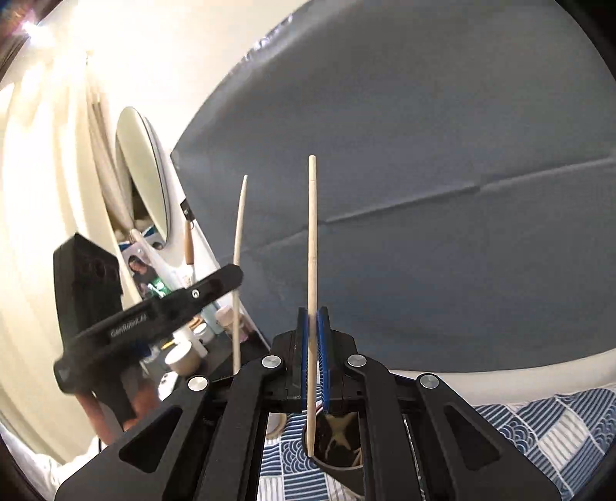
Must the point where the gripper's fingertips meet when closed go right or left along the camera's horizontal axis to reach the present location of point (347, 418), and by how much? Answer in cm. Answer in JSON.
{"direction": "right", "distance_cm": 4.7}

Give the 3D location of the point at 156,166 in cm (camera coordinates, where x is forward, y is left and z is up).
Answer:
(54.0, 42.7, 25.6)

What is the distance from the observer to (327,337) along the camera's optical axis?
0.329 feet

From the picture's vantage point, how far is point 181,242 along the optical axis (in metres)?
0.69

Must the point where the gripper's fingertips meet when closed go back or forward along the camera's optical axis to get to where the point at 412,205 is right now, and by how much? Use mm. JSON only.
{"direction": "forward", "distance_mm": 114}

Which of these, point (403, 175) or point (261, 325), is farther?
point (261, 325)

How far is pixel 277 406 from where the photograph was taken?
0.07 metres

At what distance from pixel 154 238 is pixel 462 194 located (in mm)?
1273

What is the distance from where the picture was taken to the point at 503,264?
0.665 ft

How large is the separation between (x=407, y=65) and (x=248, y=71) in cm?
23.0

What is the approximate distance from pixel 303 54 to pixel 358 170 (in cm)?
16.9

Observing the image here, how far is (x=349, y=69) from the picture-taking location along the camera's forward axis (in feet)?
0.66

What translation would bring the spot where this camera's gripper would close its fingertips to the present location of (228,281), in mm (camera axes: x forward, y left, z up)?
(39, 59, 18)

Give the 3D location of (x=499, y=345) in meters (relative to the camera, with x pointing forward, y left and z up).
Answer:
(0.242, -0.280, -0.129)

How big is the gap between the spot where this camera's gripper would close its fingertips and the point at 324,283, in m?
0.26

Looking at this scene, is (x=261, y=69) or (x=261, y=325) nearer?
(x=261, y=69)

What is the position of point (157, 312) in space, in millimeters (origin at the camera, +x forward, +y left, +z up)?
(117, 88, -33)

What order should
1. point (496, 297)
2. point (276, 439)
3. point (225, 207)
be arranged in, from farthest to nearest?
1. point (225, 207)
2. point (276, 439)
3. point (496, 297)

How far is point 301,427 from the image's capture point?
359 mm

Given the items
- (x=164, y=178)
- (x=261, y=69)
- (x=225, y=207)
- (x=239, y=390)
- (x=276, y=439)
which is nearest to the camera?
(x=239, y=390)

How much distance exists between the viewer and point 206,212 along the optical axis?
50.9 cm

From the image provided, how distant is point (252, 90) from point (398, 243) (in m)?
0.30

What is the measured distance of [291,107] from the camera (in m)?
0.27

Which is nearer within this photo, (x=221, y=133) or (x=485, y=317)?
(x=485, y=317)

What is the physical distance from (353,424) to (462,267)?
229 mm

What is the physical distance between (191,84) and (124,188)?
36.95 inches

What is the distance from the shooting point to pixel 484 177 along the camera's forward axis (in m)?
0.18
